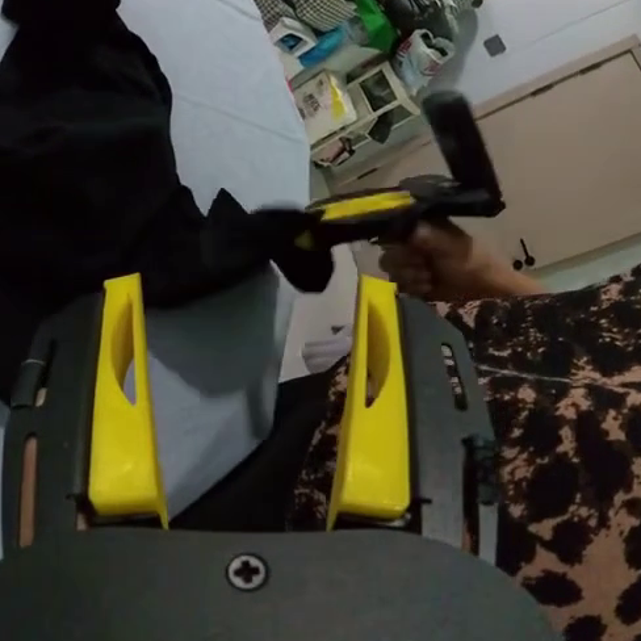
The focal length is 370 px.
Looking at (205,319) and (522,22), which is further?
(522,22)

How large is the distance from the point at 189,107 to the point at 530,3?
307.9cm

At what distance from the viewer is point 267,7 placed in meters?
1.592

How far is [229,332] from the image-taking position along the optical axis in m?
0.495

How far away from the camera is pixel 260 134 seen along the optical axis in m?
0.692

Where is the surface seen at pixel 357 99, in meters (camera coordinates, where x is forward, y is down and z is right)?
(2.413, -1.584, 0.329)

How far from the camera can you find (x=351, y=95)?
7.908ft

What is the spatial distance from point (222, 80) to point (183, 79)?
0.396ft

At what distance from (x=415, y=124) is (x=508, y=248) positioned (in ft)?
4.083

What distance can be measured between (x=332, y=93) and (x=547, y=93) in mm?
1631

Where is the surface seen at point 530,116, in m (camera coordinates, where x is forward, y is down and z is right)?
(2.328, -1.451, 1.645)

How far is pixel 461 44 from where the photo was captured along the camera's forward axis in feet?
7.716

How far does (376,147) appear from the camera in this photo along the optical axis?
9.604ft

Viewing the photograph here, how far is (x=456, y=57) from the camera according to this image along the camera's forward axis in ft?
7.938

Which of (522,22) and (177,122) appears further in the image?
(522,22)

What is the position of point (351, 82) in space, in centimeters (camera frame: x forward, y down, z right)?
(236.2, -170.4, 28.9)

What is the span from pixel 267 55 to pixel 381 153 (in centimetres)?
242.4

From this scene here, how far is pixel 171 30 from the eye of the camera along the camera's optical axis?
20.52 inches

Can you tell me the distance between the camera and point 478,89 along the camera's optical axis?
2.466 m

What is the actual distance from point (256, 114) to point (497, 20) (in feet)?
9.211
